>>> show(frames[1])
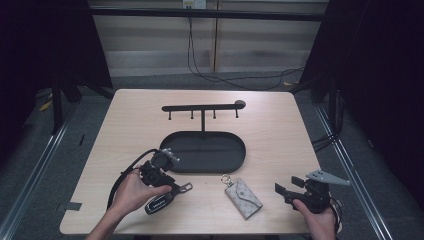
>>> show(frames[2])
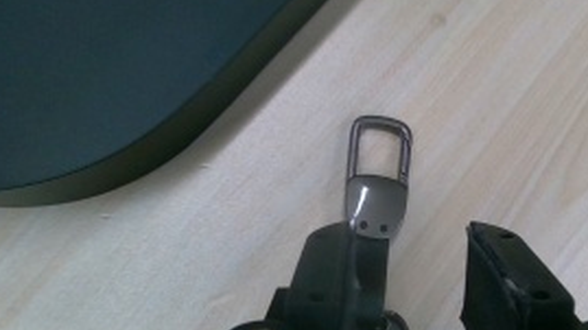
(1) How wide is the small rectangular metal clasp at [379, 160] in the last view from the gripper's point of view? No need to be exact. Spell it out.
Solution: Two centimetres.
